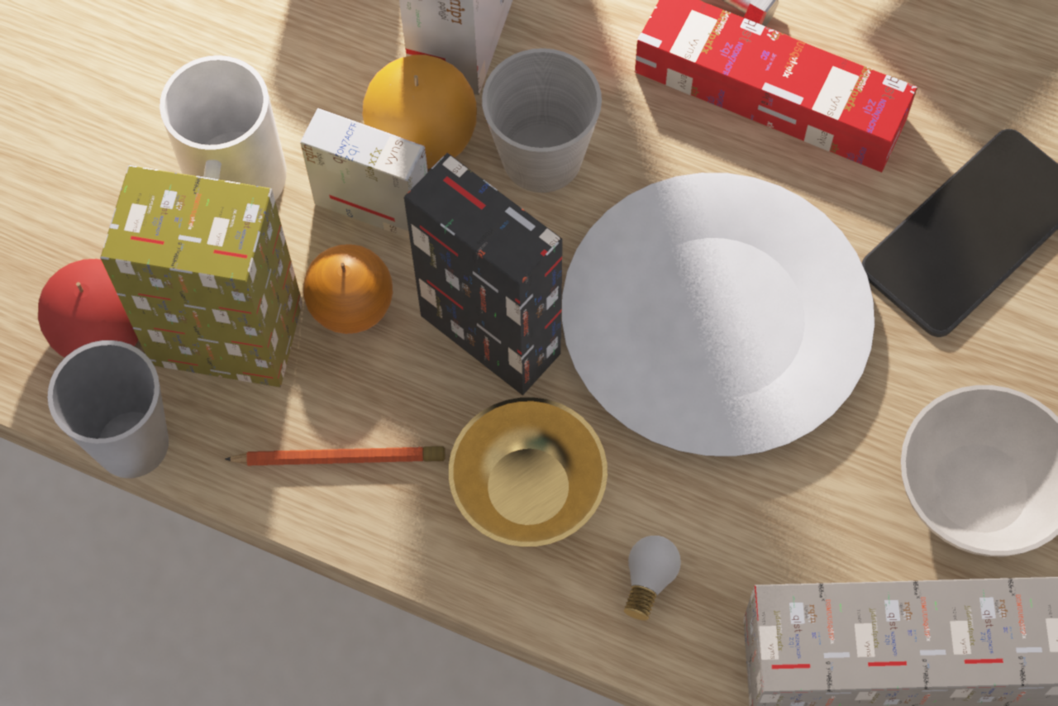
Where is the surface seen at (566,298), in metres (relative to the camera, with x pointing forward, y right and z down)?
(1.309, 0.025, -0.036)

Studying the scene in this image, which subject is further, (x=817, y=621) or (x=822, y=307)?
(x=822, y=307)

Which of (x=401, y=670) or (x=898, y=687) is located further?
(x=401, y=670)

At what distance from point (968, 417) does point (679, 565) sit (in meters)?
0.22

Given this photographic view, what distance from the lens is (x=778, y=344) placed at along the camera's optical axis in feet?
4.29

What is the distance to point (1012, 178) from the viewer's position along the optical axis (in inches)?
53.17

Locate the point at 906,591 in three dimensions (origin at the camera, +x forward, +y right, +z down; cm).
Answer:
(116.4, 22.5, 14.2)

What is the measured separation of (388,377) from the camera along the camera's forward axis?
1304 millimetres

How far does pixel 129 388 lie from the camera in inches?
49.75

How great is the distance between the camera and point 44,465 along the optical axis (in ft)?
6.72

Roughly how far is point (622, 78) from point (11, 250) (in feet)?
1.46

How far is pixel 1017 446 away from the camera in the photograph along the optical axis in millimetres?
1270

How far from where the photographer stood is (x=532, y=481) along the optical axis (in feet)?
4.16

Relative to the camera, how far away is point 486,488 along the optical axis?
1.27m

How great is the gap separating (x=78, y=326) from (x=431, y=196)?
0.26m

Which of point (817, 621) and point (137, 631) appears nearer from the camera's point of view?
point (817, 621)

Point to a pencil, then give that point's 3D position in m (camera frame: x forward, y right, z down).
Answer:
[340,455], at (1.272, -0.123, 0.067)

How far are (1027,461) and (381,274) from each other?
0.44 meters

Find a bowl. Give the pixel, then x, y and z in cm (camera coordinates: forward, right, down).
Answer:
[984, 469], at (126.9, 29.7, 7.6)
